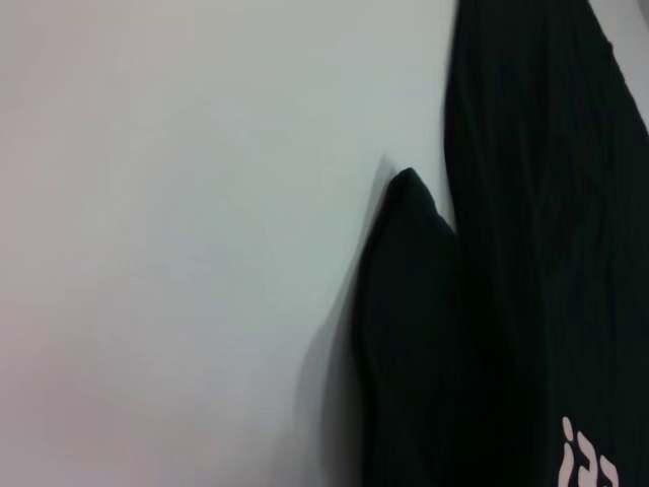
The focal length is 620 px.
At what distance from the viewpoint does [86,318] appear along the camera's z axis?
5.58 inches

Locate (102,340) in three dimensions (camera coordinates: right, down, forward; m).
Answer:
(-0.050, 0.022, 0.144)

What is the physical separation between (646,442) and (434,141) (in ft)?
1.044

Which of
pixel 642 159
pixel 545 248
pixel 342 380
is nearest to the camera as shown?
pixel 342 380

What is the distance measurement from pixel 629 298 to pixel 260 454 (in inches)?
16.78

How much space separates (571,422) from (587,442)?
25mm

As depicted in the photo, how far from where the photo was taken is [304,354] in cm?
19.8

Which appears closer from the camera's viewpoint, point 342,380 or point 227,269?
point 227,269

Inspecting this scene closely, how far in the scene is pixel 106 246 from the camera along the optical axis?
0.492 feet

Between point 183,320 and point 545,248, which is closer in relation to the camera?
point 183,320

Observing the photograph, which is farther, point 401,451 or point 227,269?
point 401,451

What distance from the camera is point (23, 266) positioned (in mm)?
133

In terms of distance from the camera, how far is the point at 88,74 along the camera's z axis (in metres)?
0.157

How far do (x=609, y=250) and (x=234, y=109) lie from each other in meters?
0.394

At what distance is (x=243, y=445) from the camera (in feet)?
0.558

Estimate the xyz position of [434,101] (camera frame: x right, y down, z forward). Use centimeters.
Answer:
(5.9, -7.3, 31.3)

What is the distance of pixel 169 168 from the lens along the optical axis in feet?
0.558

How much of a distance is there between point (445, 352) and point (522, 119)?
0.672 ft

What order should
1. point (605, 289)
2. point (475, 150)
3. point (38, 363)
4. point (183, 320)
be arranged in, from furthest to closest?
point (605, 289) > point (475, 150) > point (183, 320) > point (38, 363)

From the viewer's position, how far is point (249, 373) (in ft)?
0.583

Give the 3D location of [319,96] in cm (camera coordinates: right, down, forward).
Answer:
(0.1, -5.7, 23.4)

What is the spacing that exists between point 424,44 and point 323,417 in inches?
8.09

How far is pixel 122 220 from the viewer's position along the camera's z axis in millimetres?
155
